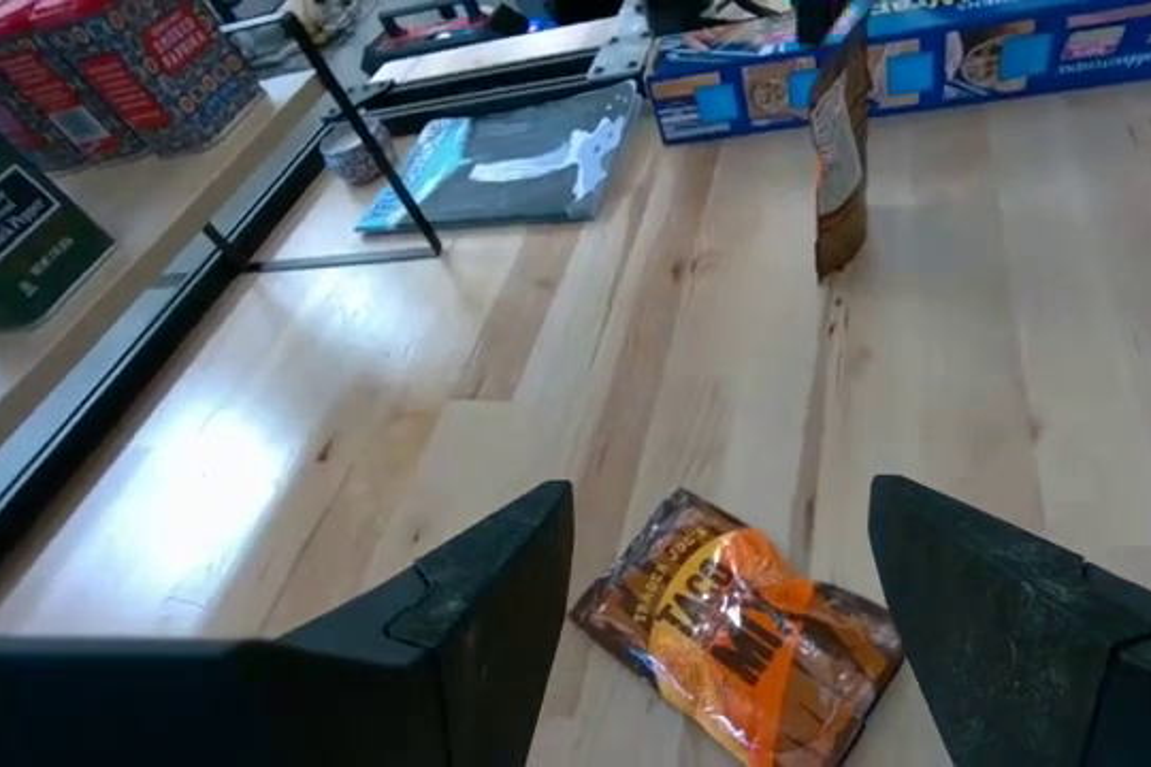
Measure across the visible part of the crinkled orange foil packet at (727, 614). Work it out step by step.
Real size ≈ 12.1 cm
Edges: (636, 539), (861, 725)
Size in the image = sqrt((861 - 636)^2 + (725 - 539)^2) = 292 px
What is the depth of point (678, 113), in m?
0.509
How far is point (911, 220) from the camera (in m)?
0.408
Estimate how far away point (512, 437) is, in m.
0.382
